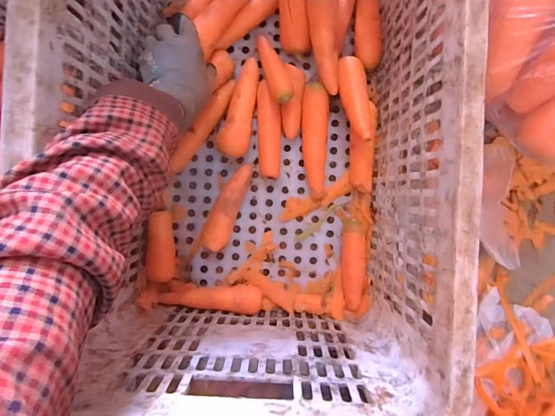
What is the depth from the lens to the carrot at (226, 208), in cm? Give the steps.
Edges: (242, 164), (210, 252)
Physical size across the view ≈ 13.1 cm
Size in pixels = √((242 − 210)² + (252 − 164)²) = 94 px
Focal length ≈ 380 px
Distance from the camera = focal length × physical size / size in pixels = 380 × 13.1 / 94 = 53.0 cm
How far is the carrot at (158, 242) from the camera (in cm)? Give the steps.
Edges: (160, 210), (160, 284)
Physical size across the view ≈ 10.3 cm
Size in pixels = 284 − 210 = 74 px
Distance from the camera = focal length × physical size / size in pixels = 380 × 10.3 / 74 = 52.9 cm
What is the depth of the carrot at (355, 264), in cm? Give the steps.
Edges: (354, 218), (354, 312)
Physical size across the view ≈ 13.4 cm
Size in pixels = 312 − 218 = 94 px
Distance from the camera = focal length × physical size / size in pixels = 380 × 13.4 / 94 = 54.2 cm
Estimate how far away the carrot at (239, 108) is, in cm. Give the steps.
Edges: (255, 60), (224, 156)
Physical size across the view ≈ 14.3 cm
Size in pixels = √((255 − 224)² + (156 − 60)²) = 101 px
Distance from the camera = focal length × physical size / size in pixels = 380 × 14.3 / 101 = 53.8 cm
